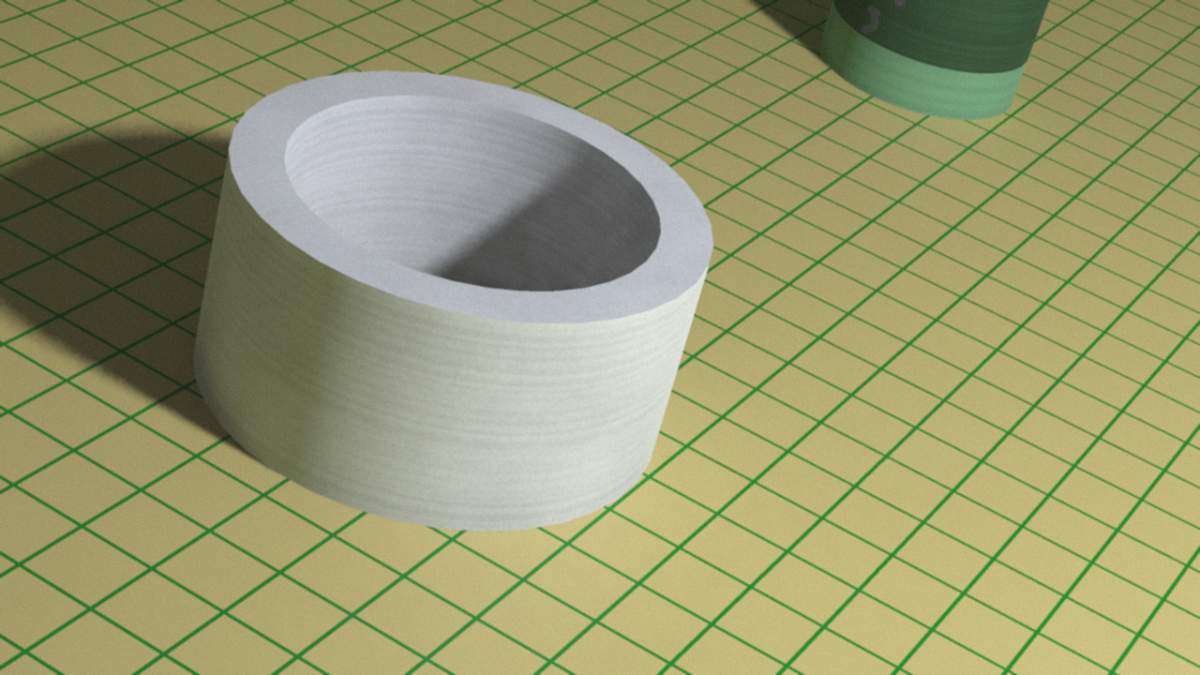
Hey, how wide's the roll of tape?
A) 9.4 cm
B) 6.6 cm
A)
